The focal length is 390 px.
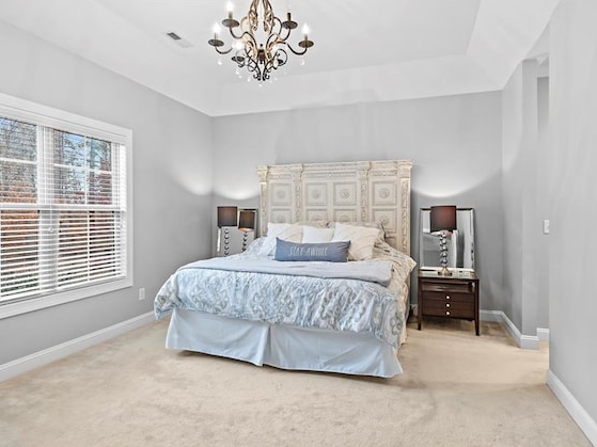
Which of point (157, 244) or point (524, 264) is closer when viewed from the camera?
point (524, 264)

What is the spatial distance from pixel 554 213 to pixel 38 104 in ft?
12.8

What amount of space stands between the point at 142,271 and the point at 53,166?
146 cm

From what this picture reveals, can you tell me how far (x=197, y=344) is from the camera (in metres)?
3.32

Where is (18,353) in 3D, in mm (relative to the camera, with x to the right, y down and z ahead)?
(-2124, 989, 2908)

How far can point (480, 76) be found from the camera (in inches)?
177

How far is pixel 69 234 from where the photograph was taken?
11.2 ft

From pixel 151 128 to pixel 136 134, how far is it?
26 centimetres

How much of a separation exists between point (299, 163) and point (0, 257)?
3374 millimetres

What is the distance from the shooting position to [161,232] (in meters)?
4.54

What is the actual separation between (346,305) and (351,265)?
0.70 m

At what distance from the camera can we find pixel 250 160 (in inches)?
214

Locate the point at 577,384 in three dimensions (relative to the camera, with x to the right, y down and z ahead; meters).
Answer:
(1.62, 0.94, 2.37)

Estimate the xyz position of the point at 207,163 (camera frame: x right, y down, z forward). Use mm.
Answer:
(-1278, -840, 5489)

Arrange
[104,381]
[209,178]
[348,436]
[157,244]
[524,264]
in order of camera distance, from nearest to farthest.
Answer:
1. [348,436]
2. [104,381]
3. [524,264]
4. [157,244]
5. [209,178]

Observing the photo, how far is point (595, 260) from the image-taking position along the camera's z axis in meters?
2.16

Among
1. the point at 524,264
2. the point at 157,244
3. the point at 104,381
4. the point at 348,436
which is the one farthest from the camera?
the point at 157,244

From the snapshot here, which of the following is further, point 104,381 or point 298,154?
point 298,154

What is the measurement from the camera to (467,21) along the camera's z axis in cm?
368

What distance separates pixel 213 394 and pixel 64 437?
884 millimetres

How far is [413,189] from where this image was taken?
480 cm

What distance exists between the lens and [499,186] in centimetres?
456

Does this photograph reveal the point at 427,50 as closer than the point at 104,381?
No
